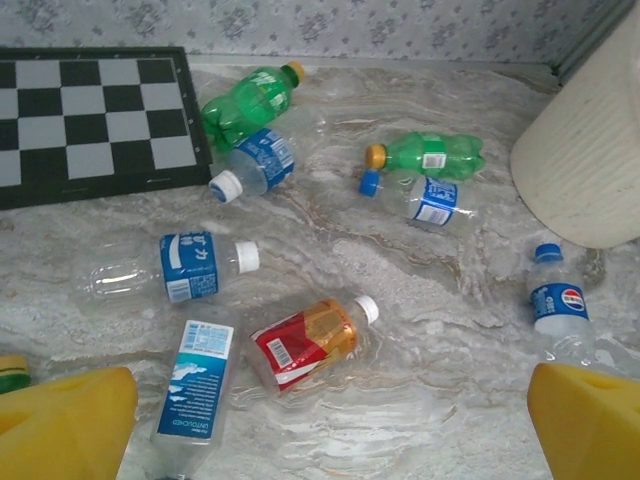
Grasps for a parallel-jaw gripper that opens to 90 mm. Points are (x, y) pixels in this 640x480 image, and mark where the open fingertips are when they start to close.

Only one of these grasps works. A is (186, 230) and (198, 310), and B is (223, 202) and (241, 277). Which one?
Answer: A

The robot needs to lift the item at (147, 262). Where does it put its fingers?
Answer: [[158, 232], [177, 316]]

